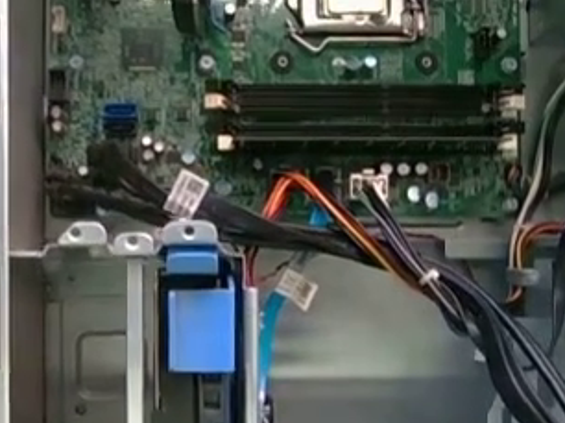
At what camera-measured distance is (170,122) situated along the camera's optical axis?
0.373 m

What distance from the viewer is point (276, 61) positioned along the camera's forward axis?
381 millimetres

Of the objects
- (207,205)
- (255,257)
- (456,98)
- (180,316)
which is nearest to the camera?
(180,316)

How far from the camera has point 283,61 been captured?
1.251 feet

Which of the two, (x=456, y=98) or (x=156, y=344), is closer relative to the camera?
(x=156, y=344)

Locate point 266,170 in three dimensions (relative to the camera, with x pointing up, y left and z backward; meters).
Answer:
(0.020, 0.009, -0.376)

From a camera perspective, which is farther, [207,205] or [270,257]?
[270,257]

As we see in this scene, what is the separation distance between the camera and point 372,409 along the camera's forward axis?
15.40 inches

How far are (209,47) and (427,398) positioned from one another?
0.718 ft

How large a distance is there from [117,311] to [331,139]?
142mm

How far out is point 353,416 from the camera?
390 millimetres

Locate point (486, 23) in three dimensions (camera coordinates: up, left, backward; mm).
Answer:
(97, -106, -395)

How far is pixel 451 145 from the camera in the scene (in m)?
0.379

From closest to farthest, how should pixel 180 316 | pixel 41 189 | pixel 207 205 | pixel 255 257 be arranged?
pixel 180 316 → pixel 207 205 → pixel 255 257 → pixel 41 189

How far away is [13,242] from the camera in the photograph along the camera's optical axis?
0.296 meters

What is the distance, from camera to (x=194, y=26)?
0.341 metres

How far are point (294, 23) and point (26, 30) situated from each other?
134 millimetres

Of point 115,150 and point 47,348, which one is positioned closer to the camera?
point 115,150

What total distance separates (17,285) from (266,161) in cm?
13.7

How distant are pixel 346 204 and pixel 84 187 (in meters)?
0.132

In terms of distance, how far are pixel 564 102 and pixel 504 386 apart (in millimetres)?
172

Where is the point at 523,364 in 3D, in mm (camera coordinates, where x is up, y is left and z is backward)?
(-65, -101, -312)

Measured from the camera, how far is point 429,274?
12.68 inches
